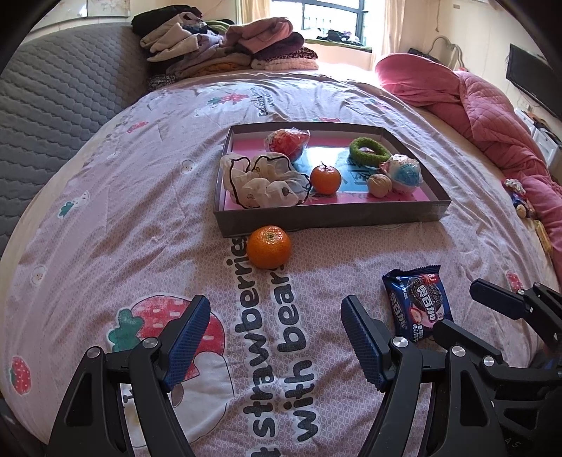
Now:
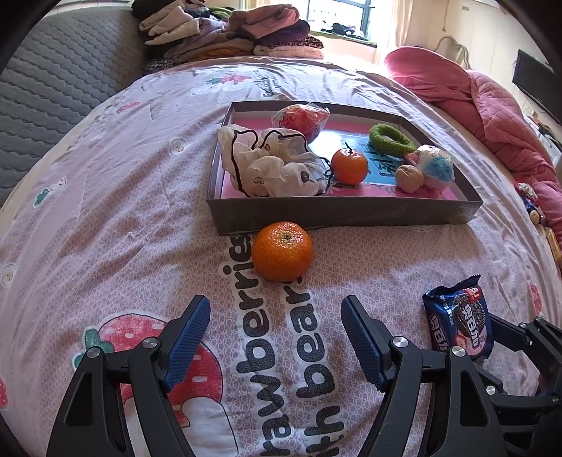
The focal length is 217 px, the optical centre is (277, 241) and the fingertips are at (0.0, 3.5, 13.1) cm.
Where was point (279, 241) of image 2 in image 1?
[265, 239]
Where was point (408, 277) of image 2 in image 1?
[369, 265]
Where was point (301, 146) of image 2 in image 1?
[285, 166]
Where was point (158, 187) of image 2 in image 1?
[174, 201]
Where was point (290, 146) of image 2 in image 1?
[276, 167]
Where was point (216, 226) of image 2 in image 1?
[221, 231]
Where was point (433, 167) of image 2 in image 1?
[400, 174]
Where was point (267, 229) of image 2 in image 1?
[256, 231]
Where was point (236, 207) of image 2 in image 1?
[236, 217]
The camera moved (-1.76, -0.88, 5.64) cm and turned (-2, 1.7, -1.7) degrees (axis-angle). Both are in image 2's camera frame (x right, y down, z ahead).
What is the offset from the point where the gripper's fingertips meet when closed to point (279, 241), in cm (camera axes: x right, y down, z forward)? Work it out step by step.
In image 1: (265, 239)
Lens distortion: small
Corrected for the turn = (265, 239) rotated by (2, -1.7, 1.7) degrees = (259, 231)
Parallax in x = 259 - 279 = -20 px
Pixels from centre = 259 - 277 = -18 px
Depth = (focal length * move right - pixels from centre * move ahead) / parallax = (217 * (-1.76) - (-18) * 5.64) / (-20) = (-381.92 - (-101.52)) / (-20) = -280.4 / (-20) = 14.0 cm
Right of the camera = (x - centre x) * depth / focal length = (279 - 277) * 14.0 / 217 = 0.1 cm
Down from the camera = (y - centre y) * depth / focal length = (241 - 241) * 14.0 / 217 = 0.0 cm
From the fingertips = (right, down, depth) - fingertips = (0.1, 0.0, 14.0) - (0.0, 3.5, 13.1) = (0.1, -3.5, 0.9) cm
If I closed now, would that point be between the fingertips? no
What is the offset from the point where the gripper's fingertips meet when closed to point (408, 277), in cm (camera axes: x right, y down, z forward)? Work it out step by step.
In image 1: (369, 265)
Lens distortion: too large to triangulate
Estimated depth ≈ 14.5 cm
Right of the camera ≈ 10.2 cm
Down from the camera ≈ 2.8 cm
From the fingertips = (right, down, depth) - fingertips = (10.2, 2.8, 14.5) - (0.0, 3.5, 13.1) = (10.2, -0.7, 1.4) cm
If I closed now, would that point be between the fingertips? no
